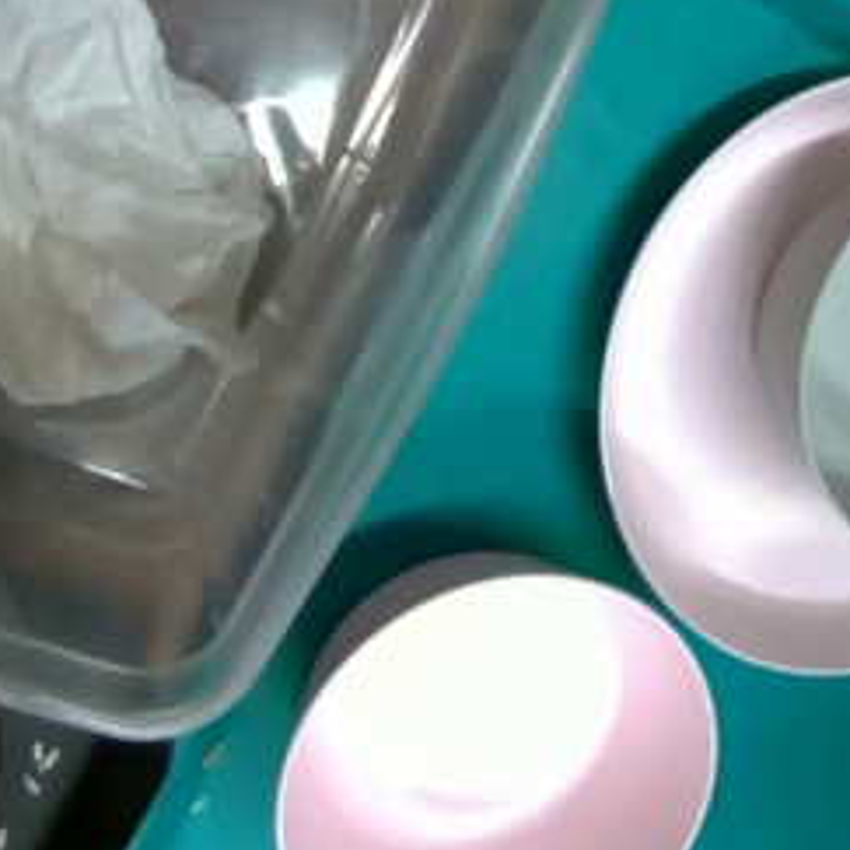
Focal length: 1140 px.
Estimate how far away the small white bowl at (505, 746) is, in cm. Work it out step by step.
Physical size: about 11.5 cm
Edge pixels: (292, 746), (715, 746)
Size in pixels = 715 - 292 = 423 px
Distance from the camera = focal length * physical size / size in pixels = 1140 * 11.5 / 423 = 31.0 cm
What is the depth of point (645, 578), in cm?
32.8
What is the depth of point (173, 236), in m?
0.264
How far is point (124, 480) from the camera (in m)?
0.298
